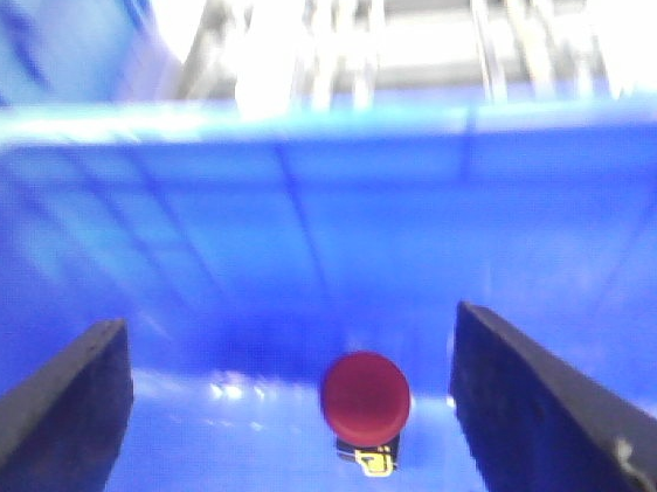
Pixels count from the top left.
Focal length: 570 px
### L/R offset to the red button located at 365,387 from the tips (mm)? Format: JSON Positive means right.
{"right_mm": 33}

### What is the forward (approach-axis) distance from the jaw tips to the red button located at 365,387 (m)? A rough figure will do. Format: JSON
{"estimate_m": 0.11}

